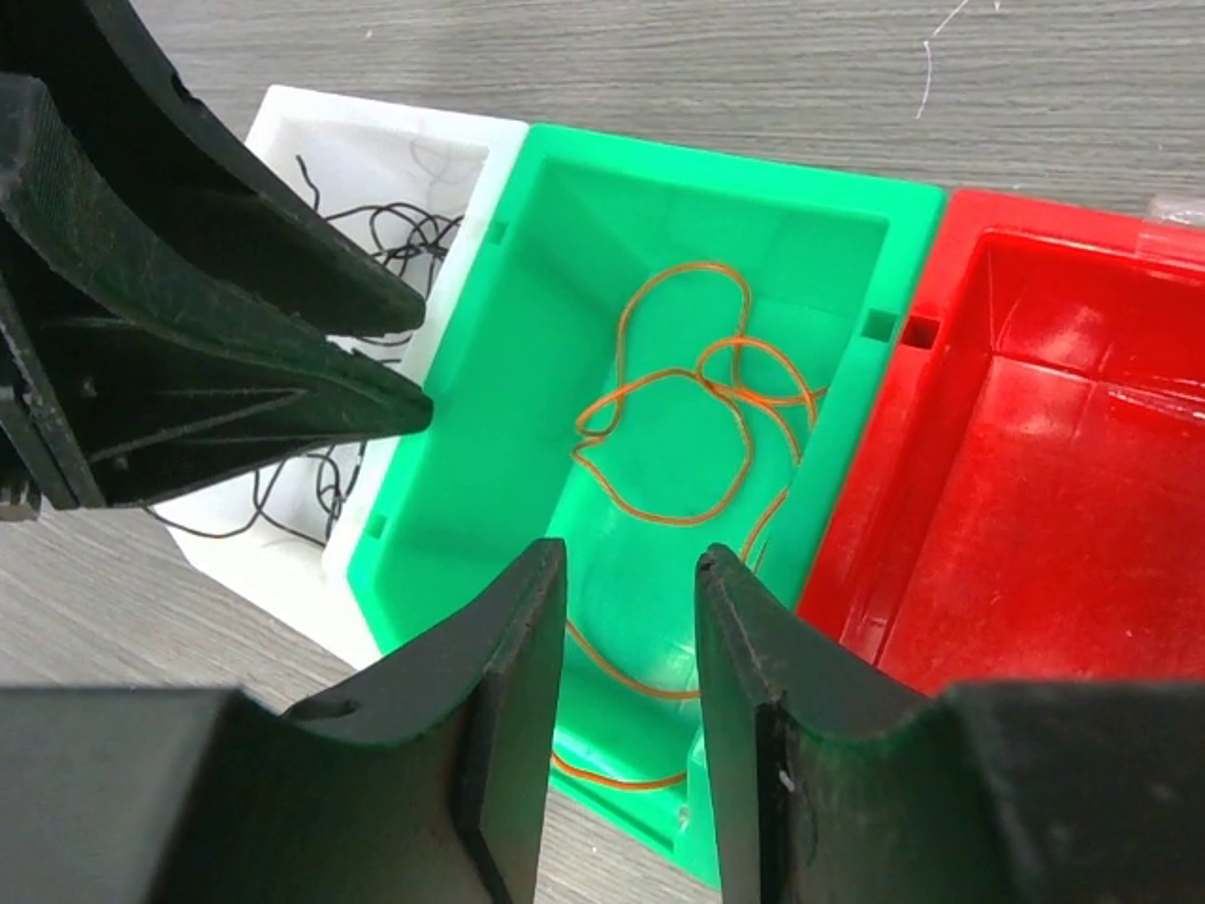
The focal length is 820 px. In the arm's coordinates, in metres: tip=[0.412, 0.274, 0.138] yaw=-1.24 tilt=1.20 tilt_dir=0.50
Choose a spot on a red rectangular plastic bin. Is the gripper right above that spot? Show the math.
Red rectangular plastic bin: pixel (1147, 490)
Going straight down, the gripper lands at: (784, 621)
Error right in the picture ≈ 0.102 m
Error up in the picture ≈ 0.030 m
Picture right, in the arm's axes = (cos(yaw), sin(yaw)) = (cos(-1.24), sin(-1.24)) = (0.325, -0.946)
Picture up, in the arm's axes = (-sin(yaw), cos(yaw)) = (0.946, 0.325)
Move = error right × picture right + error up × picture up = 0.102 × (0.325, -0.946) + 0.030 × (0.946, 0.325) = (0.062, -0.087) m
Goal = tip + move = (0.412, 0.274) + (0.062, -0.087) = (0.474, 0.187) m
Distance to move = √(0.062² + (-0.087)²) = 0.107 m
Lined up (within 0.02 m)? 0.107 ≥ 0.02, so no
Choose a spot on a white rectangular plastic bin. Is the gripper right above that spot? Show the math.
White rectangular plastic bin: pixel (388, 151)
Going straight down, the gripper lands at: (784, 621)
Error right in the picture ≈ -0.109 m
Error up in the picture ≈ 0.155 m
Picture right, in the arm's axes = (cos(yaw), sin(yaw)) = (cos(-1.24), sin(-1.24)) = (0.325, -0.946)
Picture up, in the arm's axes = (-sin(yaw), cos(yaw)) = (0.946, 0.325)
Move = error right × picture right + error up × picture up = -0.109 × (0.325, -0.946) + 0.155 × (0.946, 0.325) = (0.111, 0.153) m
Goal = tip + move = (0.412, 0.274) + (0.111, 0.153) = (0.523, 0.427) m
Distance to move = √(0.111² + 0.153²) = 0.189 m
Lined up (within 0.02 m)? 0.189 ≥ 0.02, so no
